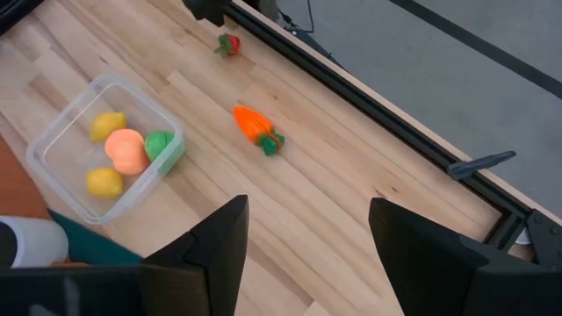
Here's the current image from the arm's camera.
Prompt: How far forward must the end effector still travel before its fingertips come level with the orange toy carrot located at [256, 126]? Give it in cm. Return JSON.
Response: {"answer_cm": 30.1}

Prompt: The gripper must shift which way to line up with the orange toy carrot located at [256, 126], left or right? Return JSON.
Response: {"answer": "left"}

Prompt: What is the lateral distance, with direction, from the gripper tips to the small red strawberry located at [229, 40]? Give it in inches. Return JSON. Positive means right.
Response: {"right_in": -3.6}

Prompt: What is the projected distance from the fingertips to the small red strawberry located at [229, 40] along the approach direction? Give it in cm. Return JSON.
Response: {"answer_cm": 40.1}

